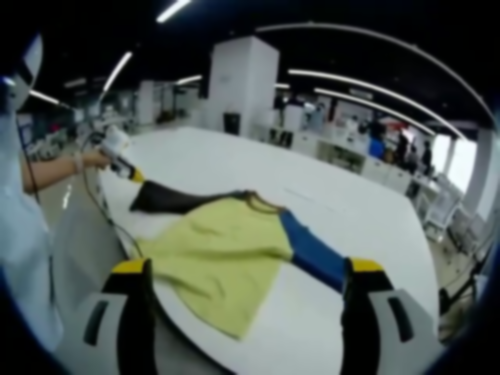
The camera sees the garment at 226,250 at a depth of 13.3 inches.
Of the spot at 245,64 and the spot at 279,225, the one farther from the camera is the spot at 245,64.
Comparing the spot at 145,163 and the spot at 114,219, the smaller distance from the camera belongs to the spot at 114,219.
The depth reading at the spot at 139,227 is 14.5 inches.
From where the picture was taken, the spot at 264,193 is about 23.8 inches away.
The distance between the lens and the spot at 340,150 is 134.1 inches.
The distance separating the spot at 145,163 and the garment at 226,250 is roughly 27.3 inches.
